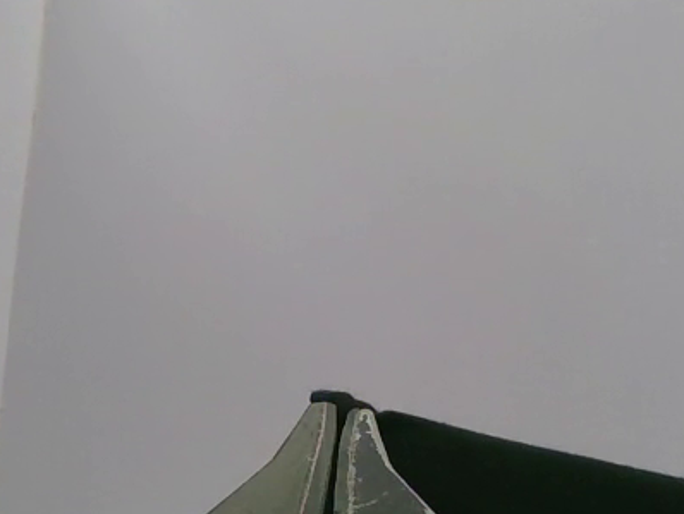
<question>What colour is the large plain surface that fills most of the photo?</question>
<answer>It is a pale grey.</answer>
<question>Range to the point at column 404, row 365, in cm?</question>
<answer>69.3 centimetres</answer>
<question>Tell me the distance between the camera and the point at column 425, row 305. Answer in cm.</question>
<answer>68.8 centimetres</answer>
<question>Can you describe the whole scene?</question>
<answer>A plain, pale surface takes up most of the view, with a lighter strip along the left edge. At the bottom, two worn gripper fingers point upwards, and a dark shape with a sloping top edge extends to the lower right corner.</answer>
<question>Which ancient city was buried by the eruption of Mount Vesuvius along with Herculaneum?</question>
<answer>Pompeii</answer>
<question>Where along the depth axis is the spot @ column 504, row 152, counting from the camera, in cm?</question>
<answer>67.5 centimetres</answer>
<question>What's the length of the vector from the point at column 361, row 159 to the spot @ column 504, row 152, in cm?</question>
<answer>14.4 centimetres</answer>
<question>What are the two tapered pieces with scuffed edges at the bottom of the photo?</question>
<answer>The gripper's fingers</answer>
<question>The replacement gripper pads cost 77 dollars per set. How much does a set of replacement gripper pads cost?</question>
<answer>A set of replacement gripper pads costs 77 dollars.</answer>
